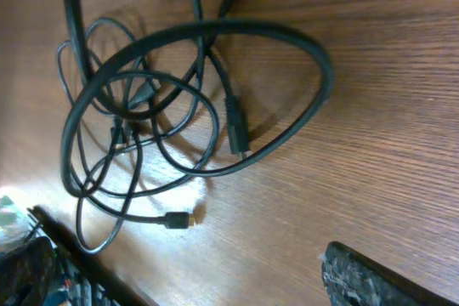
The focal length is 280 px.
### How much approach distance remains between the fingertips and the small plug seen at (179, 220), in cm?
about 13.5 centimeters

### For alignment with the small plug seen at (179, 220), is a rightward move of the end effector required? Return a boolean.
false

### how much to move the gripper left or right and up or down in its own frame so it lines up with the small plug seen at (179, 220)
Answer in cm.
left 1.2 centimeters, then down 9.3 centimeters

